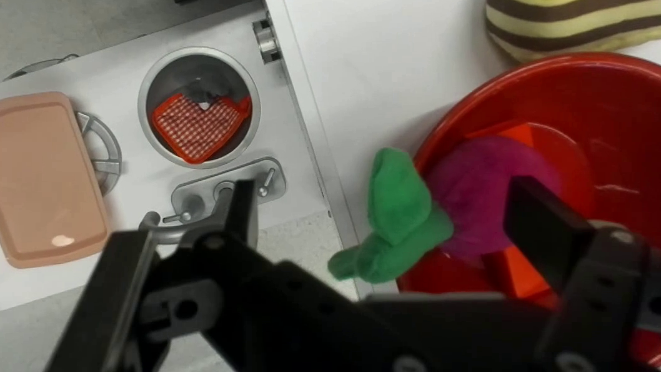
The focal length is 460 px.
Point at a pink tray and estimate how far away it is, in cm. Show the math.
Pixel: (32, 178)
Endpoints: (7, 98), (66, 262)
Span in the image = sqrt((66 - 7)^2 + (262 - 98)^2) = 174 px
Actual span ≈ 22.6 cm
Distance = focal length * actual span / span in the image = 460 * 22.6 / 174 = 59.7 cm
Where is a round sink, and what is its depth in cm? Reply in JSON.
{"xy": [142, 103], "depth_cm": 60.9}
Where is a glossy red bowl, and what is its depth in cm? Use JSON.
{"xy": [607, 63], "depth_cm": 18.2}
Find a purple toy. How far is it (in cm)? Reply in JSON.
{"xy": [480, 190], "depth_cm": 19.0}
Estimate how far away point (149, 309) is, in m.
0.092
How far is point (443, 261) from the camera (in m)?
0.243
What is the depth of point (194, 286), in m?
0.110
